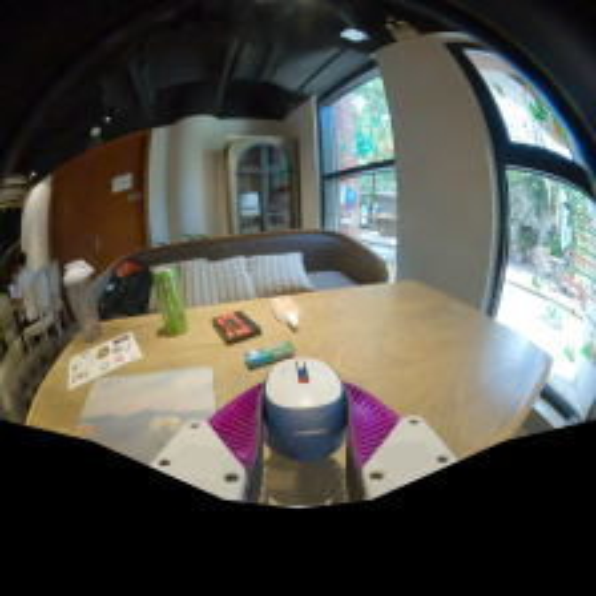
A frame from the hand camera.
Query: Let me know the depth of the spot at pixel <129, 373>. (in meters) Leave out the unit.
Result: 0.332
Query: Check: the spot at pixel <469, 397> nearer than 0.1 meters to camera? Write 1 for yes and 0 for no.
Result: 0
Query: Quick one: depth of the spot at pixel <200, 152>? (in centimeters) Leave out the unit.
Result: 231.7
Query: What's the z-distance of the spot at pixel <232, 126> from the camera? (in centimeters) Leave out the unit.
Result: 240.2
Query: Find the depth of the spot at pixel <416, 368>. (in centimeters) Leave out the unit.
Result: 34.1
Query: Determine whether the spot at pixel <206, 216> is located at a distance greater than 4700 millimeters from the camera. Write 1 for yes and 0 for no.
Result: 0
